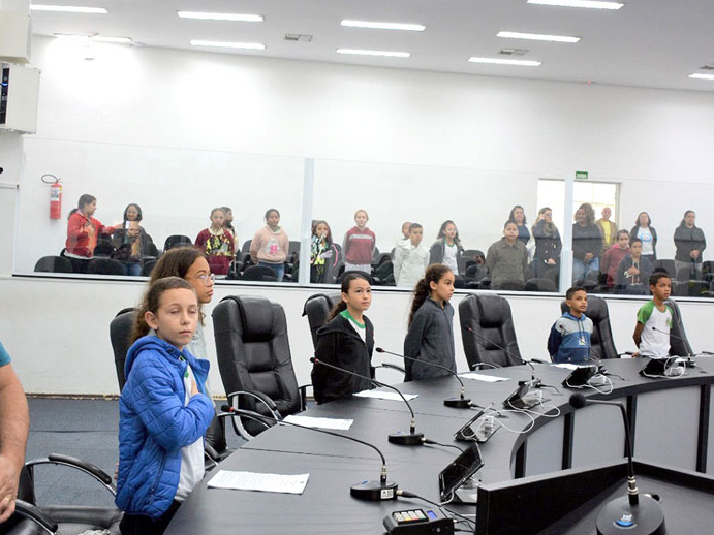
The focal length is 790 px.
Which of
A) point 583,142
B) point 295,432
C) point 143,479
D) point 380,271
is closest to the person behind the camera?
point 143,479

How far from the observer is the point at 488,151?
428 inches

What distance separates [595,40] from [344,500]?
7.99 m

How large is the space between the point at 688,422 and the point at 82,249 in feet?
16.6

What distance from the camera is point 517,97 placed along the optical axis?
35.7 ft

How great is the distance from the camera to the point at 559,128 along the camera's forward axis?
10983 millimetres

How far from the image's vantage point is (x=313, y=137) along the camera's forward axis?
34.5 feet

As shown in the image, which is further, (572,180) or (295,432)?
(572,180)

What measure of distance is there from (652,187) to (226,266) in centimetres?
475

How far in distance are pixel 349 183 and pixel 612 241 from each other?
9.60 ft

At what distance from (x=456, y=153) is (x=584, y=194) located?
2696 millimetres

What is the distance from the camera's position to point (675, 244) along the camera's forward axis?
860 centimetres

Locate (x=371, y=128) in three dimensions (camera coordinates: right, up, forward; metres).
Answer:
(0.20, 1.88, 10.65)

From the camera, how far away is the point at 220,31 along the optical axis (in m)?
9.17

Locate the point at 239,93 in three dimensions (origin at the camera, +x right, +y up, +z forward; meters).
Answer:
(-1.55, 2.28, 10.30)

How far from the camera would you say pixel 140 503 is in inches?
81.3

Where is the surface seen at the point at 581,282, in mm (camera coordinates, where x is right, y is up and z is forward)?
(2341, -155, 8289)

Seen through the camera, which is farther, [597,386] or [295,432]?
[597,386]

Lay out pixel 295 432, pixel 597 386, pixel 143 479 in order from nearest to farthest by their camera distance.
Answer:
pixel 143 479 < pixel 295 432 < pixel 597 386

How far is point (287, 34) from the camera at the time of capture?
361 inches

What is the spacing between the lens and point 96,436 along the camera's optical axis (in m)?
5.36

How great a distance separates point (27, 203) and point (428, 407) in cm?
481

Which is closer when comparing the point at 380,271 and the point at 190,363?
the point at 190,363
